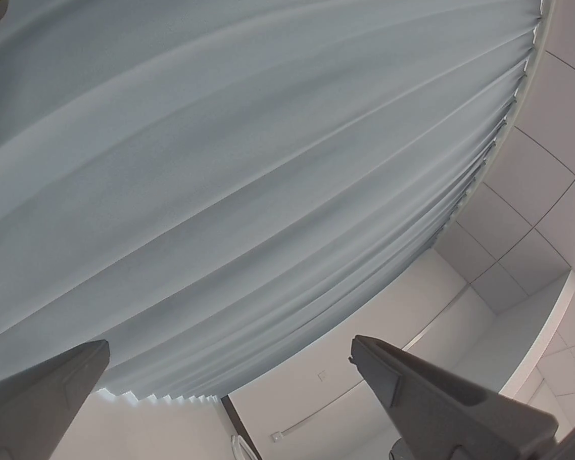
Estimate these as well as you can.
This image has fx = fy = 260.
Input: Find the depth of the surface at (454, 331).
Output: 248.3 cm.
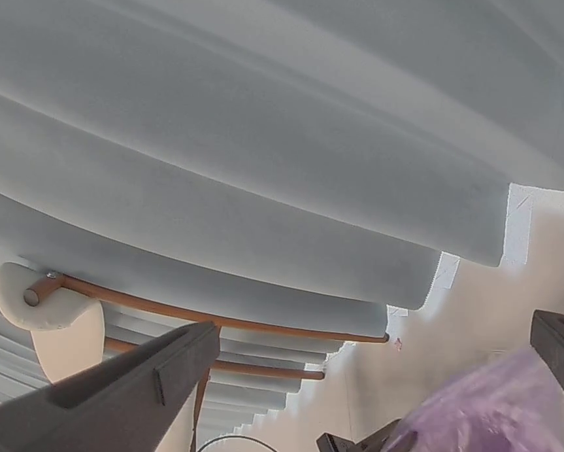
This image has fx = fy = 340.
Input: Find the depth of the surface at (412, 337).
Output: 67.5 cm.
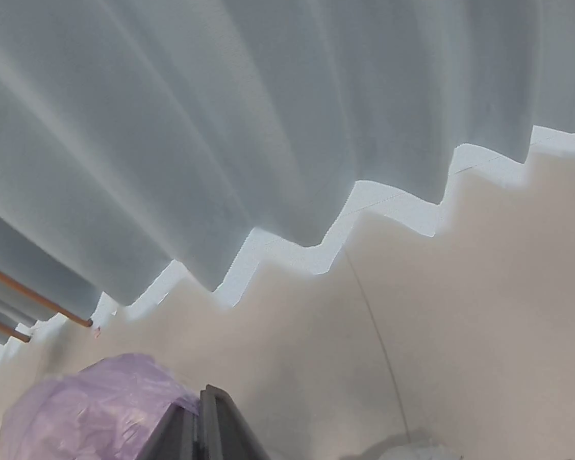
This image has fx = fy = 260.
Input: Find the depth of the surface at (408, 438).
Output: 24.2 cm.
